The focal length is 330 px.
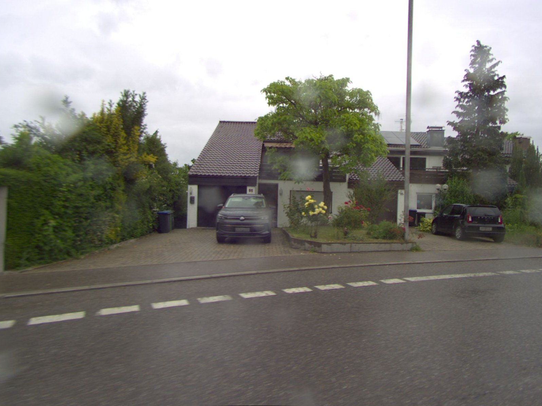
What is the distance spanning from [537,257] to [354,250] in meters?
5.22

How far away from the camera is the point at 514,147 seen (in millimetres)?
25044

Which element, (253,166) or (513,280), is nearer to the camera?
(513,280)

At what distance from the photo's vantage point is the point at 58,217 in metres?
7.30

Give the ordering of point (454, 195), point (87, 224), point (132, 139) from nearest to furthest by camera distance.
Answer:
point (87, 224) → point (132, 139) → point (454, 195)

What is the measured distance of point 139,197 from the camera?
13223 mm

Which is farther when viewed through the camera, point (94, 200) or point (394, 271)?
point (94, 200)

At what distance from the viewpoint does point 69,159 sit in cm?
829

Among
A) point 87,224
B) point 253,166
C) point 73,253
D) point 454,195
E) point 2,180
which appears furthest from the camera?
point 454,195

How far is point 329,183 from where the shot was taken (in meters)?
19.5

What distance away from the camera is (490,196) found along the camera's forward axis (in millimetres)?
19594

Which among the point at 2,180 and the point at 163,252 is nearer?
the point at 2,180

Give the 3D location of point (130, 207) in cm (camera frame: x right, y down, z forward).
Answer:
(-539, 17, 1258)

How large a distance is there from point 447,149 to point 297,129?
1369 cm

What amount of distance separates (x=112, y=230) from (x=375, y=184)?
357 inches

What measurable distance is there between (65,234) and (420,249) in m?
9.54

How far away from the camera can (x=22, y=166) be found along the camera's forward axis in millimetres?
6645

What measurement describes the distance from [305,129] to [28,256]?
9.71 meters

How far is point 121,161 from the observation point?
10.5 metres

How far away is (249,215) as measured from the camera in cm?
1055

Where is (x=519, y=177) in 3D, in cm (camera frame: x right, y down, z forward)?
(1597, -155, 2212)

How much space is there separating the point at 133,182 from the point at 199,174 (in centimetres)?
496

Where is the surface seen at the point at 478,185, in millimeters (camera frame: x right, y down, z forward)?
(11970, -977, 19776)
